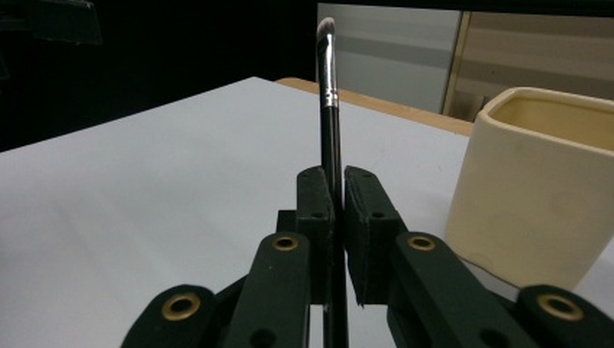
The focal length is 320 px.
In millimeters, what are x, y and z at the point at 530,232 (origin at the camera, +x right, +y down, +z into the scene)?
(130, 34, 181)

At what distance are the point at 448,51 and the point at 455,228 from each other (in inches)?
52.50

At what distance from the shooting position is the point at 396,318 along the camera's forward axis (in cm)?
7.0

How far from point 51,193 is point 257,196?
211 millimetres

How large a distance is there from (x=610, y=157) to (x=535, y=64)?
1.321 m

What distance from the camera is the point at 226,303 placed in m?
0.063

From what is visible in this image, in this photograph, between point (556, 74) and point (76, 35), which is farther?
point (556, 74)

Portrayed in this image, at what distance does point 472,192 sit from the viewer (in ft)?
0.652

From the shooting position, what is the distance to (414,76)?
147.3 cm

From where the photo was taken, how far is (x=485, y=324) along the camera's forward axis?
0.047 m

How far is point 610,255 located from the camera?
0.231m

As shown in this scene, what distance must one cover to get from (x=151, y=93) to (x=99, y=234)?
92.2 centimetres

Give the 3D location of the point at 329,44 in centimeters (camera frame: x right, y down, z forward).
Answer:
(0.9, -4.9, 12.0)

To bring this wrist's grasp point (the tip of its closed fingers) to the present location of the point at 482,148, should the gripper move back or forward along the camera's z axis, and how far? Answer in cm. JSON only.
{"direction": "forward", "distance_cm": 7.1}

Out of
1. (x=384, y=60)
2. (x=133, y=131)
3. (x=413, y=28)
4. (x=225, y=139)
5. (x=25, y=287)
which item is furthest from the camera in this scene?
(x=384, y=60)

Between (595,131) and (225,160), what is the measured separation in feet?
1.067

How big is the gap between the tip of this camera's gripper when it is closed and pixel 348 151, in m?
0.266

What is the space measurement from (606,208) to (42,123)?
1137 millimetres

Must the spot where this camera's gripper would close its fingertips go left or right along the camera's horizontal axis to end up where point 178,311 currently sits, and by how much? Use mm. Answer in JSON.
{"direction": "left", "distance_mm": 31}

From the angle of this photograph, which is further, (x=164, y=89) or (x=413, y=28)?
(x=413, y=28)

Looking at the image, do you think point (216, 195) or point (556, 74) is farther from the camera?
point (556, 74)

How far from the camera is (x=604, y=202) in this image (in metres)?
0.153

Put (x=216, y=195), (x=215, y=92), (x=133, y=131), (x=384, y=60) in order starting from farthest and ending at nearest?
(x=384, y=60)
(x=215, y=92)
(x=133, y=131)
(x=216, y=195)

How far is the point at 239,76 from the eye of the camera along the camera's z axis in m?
1.312

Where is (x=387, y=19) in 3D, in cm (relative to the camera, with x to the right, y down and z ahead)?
(37.0, -70.3, 143.1)

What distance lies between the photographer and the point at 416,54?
4.656 feet

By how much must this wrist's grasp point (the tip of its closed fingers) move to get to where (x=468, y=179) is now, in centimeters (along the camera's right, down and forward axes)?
(9.4, -0.3, 8.7)
